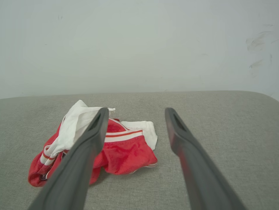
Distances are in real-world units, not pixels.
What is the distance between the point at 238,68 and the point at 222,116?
35.2 centimetres

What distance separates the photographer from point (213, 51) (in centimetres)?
54.7

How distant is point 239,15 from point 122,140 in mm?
572

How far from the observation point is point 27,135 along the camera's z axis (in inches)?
12.99

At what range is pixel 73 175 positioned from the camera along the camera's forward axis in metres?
0.060

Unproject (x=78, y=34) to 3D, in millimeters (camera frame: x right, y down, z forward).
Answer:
(-244, -281, 547)

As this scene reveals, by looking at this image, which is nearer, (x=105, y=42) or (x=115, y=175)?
(x=115, y=175)

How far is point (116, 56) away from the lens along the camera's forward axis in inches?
23.06

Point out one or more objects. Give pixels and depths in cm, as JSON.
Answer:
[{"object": "garment", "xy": [124, 148], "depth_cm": 23.5}]

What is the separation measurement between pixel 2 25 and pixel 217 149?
2.889 ft

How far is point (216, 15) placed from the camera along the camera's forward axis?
0.481m

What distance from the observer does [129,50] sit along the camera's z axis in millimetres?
569

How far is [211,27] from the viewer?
0.504 metres

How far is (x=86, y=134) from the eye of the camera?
81 mm

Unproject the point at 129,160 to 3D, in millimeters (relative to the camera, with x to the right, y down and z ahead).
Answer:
(-15, 87, 221)

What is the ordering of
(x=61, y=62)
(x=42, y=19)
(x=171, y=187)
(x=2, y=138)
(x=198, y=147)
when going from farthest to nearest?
1. (x=61, y=62)
2. (x=42, y=19)
3. (x=2, y=138)
4. (x=171, y=187)
5. (x=198, y=147)

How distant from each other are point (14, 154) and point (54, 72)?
463 millimetres

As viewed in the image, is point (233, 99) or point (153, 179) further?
point (233, 99)
